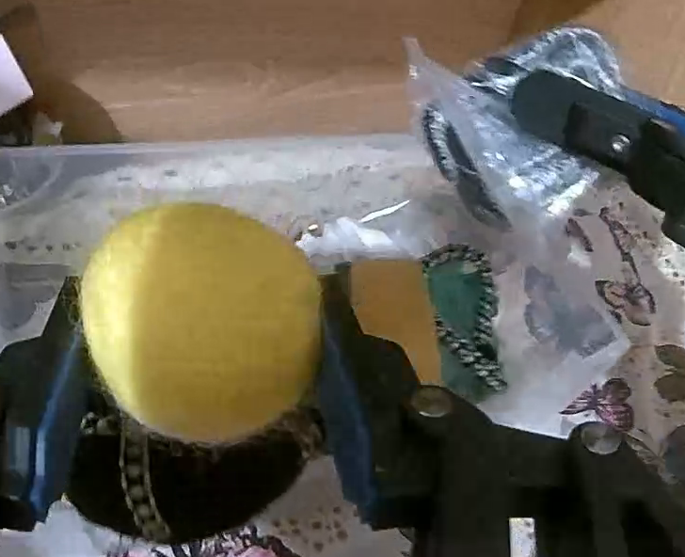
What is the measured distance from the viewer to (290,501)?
23.0cm

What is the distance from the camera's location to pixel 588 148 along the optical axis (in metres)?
0.150

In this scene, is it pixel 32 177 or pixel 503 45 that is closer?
pixel 32 177

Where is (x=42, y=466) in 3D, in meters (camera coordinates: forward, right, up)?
(0.071, -0.040, -0.029)

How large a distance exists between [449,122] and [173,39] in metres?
0.241

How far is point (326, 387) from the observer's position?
0.343 ft

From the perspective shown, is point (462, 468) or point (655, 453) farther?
point (655, 453)

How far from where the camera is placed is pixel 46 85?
304mm

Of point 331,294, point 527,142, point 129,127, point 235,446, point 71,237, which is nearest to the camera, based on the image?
point 331,294

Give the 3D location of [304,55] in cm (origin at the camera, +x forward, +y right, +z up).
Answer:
(39.9, -2.5, 16.1)

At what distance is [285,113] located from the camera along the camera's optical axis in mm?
428

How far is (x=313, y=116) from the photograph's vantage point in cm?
44.7

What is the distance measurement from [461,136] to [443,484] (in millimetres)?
116

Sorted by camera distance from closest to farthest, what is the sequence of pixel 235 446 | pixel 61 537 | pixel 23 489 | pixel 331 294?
1. pixel 23 489
2. pixel 331 294
3. pixel 235 446
4. pixel 61 537

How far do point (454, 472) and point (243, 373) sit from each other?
0.127ft

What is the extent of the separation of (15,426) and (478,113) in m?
0.144

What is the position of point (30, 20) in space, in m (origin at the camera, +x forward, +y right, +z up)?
(0.270, -0.176, 0.144)

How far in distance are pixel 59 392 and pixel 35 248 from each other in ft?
0.694

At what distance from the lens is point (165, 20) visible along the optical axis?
0.320 meters

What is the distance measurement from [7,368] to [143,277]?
28 mm

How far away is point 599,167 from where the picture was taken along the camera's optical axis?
0.160 metres

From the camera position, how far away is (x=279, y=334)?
101 millimetres

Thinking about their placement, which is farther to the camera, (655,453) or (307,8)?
(307,8)
